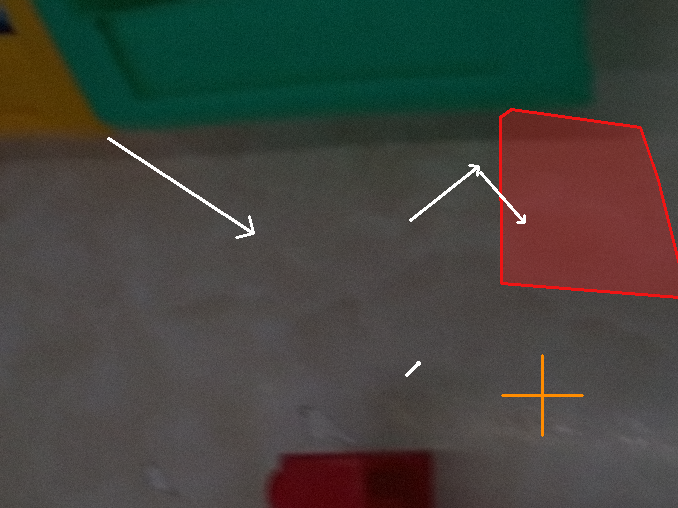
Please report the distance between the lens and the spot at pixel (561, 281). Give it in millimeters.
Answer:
Roughly 177 mm from the viewpoint.
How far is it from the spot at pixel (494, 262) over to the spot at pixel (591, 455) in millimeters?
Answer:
~46 mm
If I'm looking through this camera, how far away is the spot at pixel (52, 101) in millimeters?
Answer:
Maybe 215 mm.
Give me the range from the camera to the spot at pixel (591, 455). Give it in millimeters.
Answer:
167 mm.
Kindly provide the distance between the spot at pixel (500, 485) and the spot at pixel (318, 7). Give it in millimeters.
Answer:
Approximately 105 mm.
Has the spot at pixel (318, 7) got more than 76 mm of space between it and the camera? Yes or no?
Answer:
Yes.
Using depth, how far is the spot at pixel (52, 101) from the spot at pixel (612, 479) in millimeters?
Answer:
Looks like 158 mm.
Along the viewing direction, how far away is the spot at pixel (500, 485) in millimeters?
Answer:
Maybe 176 mm.
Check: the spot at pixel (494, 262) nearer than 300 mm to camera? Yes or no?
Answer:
Yes.
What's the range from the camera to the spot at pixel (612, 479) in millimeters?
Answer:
Estimated at 164 mm.
